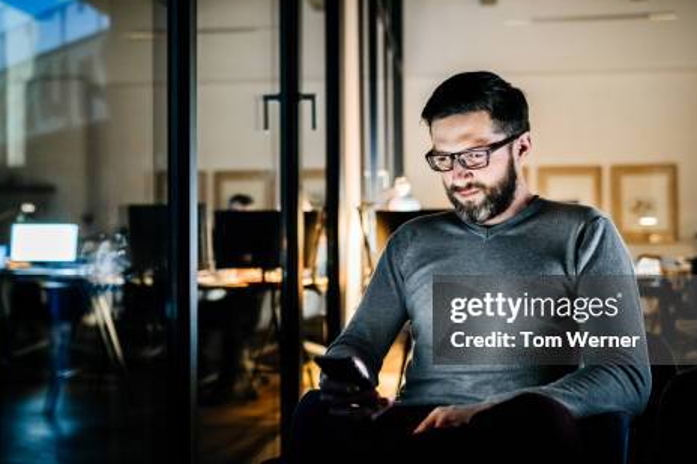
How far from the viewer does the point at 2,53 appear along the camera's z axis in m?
11.9

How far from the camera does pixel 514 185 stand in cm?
214

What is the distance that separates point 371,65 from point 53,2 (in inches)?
250

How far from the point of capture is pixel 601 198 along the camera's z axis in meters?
11.2

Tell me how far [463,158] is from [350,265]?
12.1ft

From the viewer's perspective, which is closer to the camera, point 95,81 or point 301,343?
point 301,343

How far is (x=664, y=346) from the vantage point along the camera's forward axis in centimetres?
260

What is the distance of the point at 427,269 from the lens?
2.12 meters

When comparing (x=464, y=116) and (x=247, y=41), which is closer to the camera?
(x=464, y=116)

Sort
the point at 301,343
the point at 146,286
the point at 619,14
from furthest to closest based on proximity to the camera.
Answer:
the point at 619,14 > the point at 146,286 > the point at 301,343

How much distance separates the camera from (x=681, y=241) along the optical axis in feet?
36.5

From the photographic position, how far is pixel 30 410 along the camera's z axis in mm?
5298

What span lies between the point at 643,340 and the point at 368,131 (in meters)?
5.52

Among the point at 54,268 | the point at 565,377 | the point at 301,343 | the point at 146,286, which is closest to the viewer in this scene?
the point at 565,377

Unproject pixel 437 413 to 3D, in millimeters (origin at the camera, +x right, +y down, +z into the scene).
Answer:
(186, 378, 1714)

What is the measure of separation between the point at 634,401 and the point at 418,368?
0.52m

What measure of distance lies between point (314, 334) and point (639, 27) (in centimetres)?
651

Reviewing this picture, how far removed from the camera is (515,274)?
2037 mm

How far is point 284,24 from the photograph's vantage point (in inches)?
154

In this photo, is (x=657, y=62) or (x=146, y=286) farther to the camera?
(x=657, y=62)

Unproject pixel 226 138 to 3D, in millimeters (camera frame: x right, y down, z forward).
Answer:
(-1676, -1276, 11225)

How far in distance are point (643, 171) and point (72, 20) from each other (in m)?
8.48

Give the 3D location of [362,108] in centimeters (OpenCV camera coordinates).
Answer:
(12, -100, 664)
